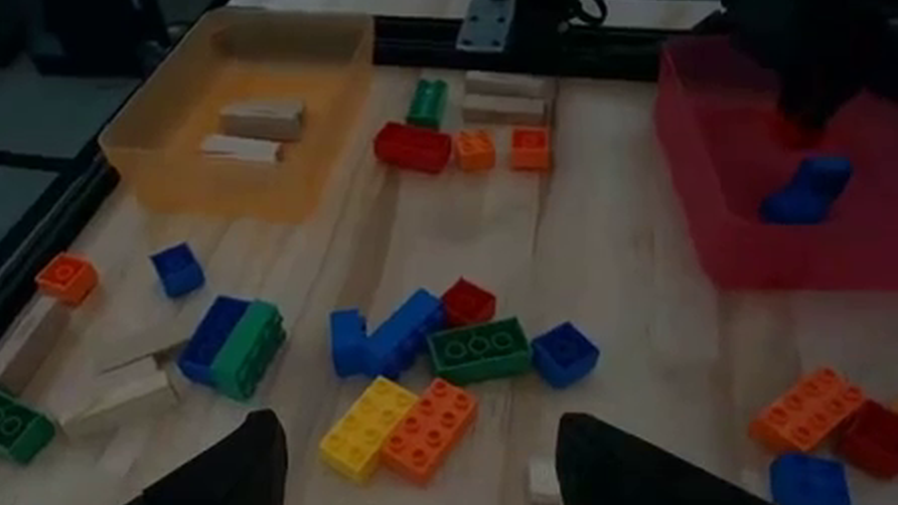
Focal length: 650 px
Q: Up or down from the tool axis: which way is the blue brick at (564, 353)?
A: down
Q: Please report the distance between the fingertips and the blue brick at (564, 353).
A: 338 millimeters
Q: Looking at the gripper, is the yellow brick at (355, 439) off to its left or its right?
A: left
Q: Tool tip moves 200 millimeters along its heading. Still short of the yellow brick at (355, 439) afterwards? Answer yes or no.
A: yes
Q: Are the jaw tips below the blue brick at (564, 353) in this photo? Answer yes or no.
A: yes
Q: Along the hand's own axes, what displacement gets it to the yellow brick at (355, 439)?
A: 21 millimeters left, 140 millimeters down, 256 millimeters forward
